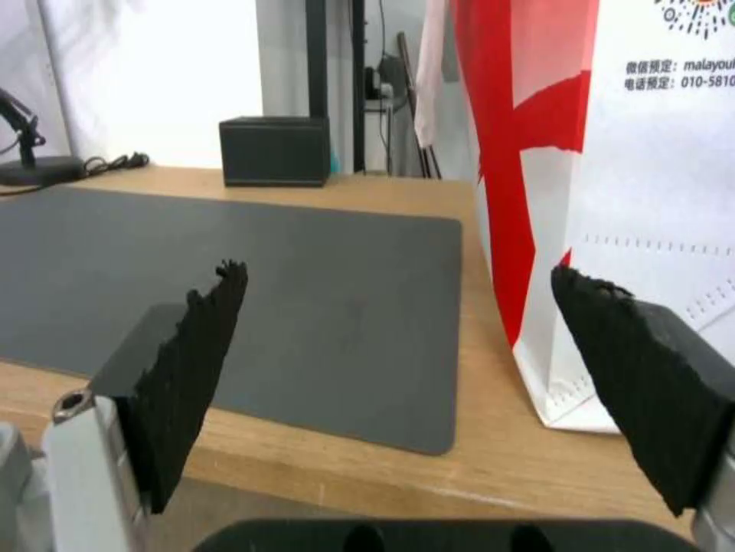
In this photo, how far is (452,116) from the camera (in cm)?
293.9

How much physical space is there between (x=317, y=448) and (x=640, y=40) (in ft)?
0.689

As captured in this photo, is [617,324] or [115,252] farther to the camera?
[115,252]

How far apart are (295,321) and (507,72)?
7.63 inches

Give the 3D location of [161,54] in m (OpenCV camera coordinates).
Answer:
(-0.482, -0.377, 0.865)

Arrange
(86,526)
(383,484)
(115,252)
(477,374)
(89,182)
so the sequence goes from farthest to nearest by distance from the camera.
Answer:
(89,182)
(115,252)
(477,374)
(383,484)
(86,526)

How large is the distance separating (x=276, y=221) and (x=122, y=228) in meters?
0.209

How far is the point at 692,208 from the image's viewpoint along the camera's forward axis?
182mm

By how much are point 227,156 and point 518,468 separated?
0.697 meters

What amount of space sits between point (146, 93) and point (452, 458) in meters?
0.999

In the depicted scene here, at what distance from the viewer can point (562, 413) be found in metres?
0.195

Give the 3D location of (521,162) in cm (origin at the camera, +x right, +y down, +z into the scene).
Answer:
(8.6, -4.6, 20.9)

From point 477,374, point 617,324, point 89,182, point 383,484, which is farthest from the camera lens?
point 89,182

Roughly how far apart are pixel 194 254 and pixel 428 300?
27.0 cm

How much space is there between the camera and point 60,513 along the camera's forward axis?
0.059 meters

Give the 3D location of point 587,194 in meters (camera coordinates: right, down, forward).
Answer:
(0.110, -0.029, 0.188)

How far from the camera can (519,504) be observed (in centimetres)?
16.2

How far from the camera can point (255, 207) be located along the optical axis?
581 millimetres

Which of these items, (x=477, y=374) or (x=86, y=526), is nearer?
(x=86, y=526)

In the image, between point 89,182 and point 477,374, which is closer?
point 477,374

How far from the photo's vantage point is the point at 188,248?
1.446 ft

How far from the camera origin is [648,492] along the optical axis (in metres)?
0.165

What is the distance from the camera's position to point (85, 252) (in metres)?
0.431
